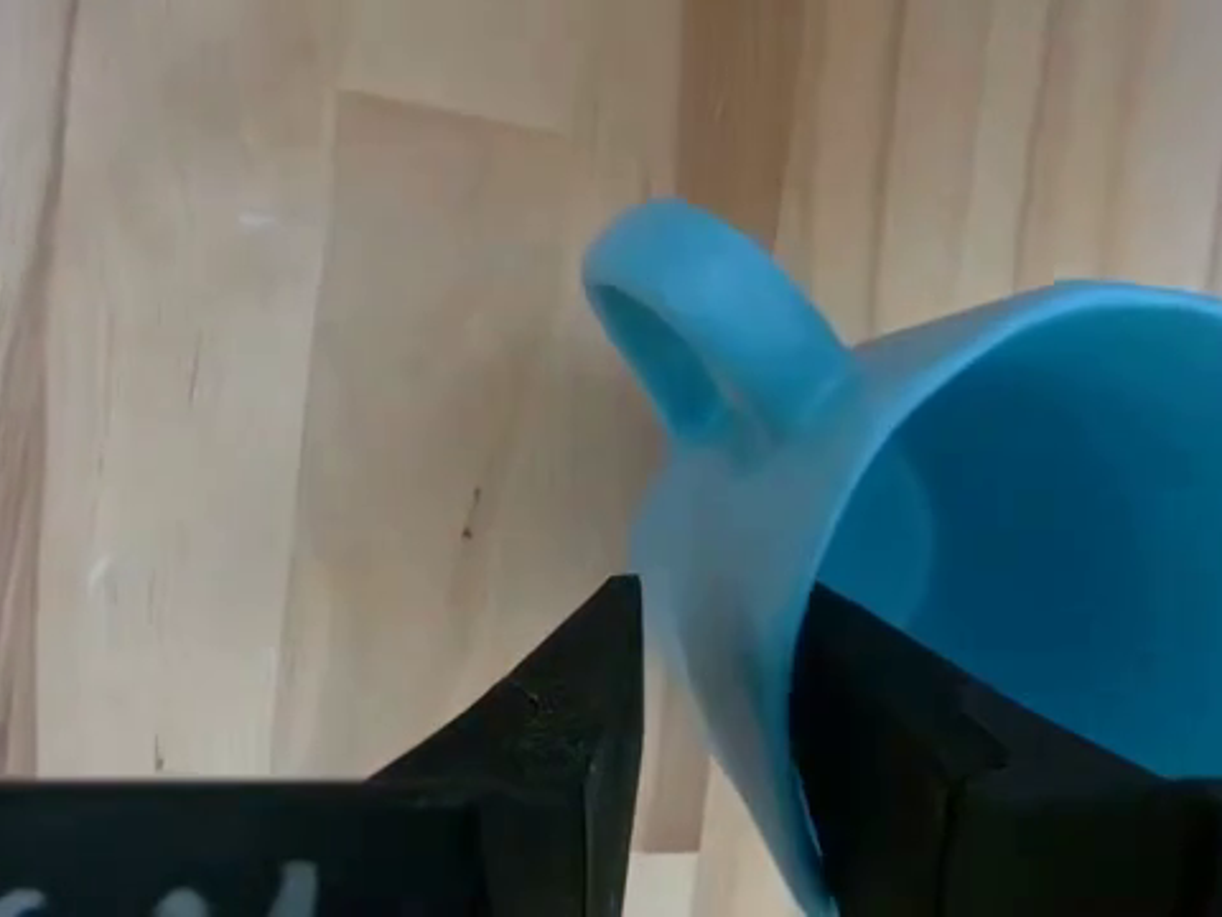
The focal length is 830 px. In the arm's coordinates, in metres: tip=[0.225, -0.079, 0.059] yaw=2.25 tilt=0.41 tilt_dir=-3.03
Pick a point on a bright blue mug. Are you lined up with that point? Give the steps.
Bright blue mug: pixel (1080, 472)
Spot straight below the gripper: (614, 544)
Gap right in the picture ≈ 0.065 m
Gap up in the picture ≈ 0.017 m
Picture right, in the arm's axes = (cos(yaw), sin(yaw)) = (cos(2.25), sin(2.25)) = (-0.628, 0.778)
Picture up, in the arm's axes = (-sin(yaw), cos(yaw)) = (-0.778, -0.628)
Move = gap right × picture right + gap up × picture up = 0.065 × (-0.628, 0.778) + 0.017 × (-0.778, -0.628) = (-0.054, 0.040) m
New position = tip + move = (0.225, -0.079) + (-0.054, 0.040) = (0.171, -0.039) m
Distance to move = √((-0.054)² + 0.040²) = 0.067 m
Lined up (within 0.02 m)? 0.067 ≥ 0.02, so no
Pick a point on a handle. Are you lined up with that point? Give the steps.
Handle: pixel (757, 329)
Spot straight below the gripper: (614, 544)
Gap right in the picture ≈ 0.001 m
Gap up in the picture ≈ 0.035 m
Picture right, in the arm's axes = (cos(yaw), sin(yaw)) = (cos(2.25), sin(2.25)) = (-0.628, 0.778)
Picture up, in the arm's axes = (-sin(yaw), cos(yaw)) = (-0.778, -0.628)
Move = gap right × picture right + gap up × picture up = 0.001 × (-0.628, 0.778) + 0.035 × (-0.778, -0.628) = (-0.028, -0.021) m
New position = tip + move = (0.225, -0.079) + (-0.028, -0.021) = (0.197, -0.100) m
Distance to move = √((-0.028)² + (-0.021)²) = 0.035 m
Lined up (within 0.02 m)? 0.035 ≥ 0.02, so no
